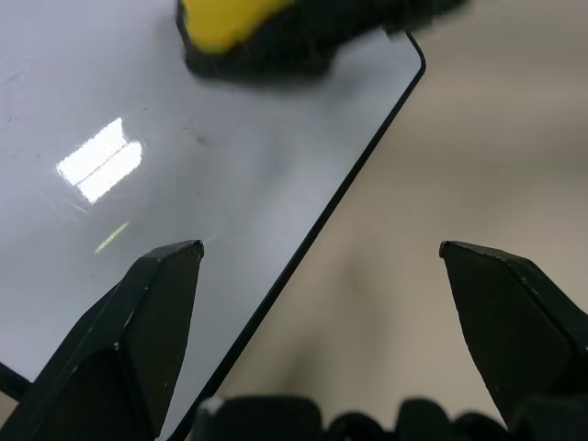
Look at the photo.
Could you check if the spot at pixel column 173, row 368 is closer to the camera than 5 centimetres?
No.
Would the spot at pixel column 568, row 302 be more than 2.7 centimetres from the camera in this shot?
Yes.
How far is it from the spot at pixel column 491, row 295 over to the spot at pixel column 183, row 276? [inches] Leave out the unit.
2.8
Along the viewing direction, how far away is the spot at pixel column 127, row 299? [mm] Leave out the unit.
65
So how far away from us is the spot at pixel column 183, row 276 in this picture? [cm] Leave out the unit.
8.7
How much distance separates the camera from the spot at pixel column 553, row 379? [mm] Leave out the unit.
62
